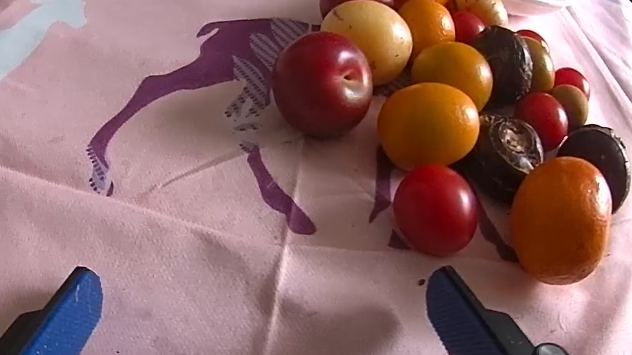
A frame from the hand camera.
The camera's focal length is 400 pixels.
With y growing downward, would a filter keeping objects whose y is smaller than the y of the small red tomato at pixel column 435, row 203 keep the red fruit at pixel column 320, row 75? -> yes
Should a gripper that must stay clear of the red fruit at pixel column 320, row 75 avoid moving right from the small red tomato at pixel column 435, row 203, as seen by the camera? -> no
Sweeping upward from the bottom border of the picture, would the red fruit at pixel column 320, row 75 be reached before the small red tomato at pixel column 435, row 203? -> no
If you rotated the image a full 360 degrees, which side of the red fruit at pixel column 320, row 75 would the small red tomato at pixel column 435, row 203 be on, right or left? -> right
